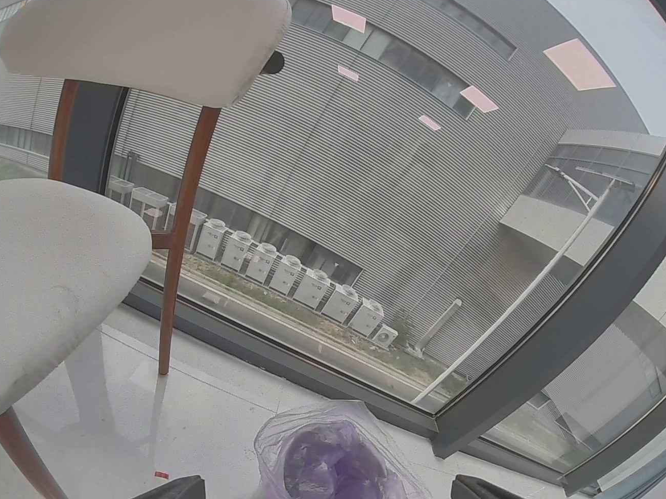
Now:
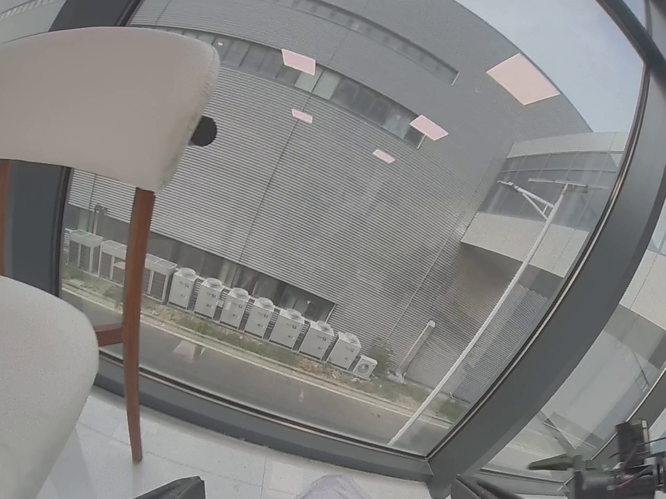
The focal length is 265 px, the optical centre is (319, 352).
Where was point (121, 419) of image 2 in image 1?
[150, 336]
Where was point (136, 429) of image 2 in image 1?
[166, 340]
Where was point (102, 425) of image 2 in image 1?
[130, 339]
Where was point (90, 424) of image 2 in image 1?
[116, 337]
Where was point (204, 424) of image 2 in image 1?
[228, 351]
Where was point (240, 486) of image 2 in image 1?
[256, 410]
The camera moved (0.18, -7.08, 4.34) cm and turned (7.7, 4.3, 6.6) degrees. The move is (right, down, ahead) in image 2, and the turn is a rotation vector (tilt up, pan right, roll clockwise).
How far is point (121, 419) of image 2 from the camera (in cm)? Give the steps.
Same point in image 1: (150, 336)
Lens distortion: too large to triangulate
Estimated depth ~ 60.4 cm
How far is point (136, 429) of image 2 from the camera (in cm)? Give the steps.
Same point in image 1: (166, 340)
Lens distortion: too large to triangulate
Estimated depth ~ 48.1 cm
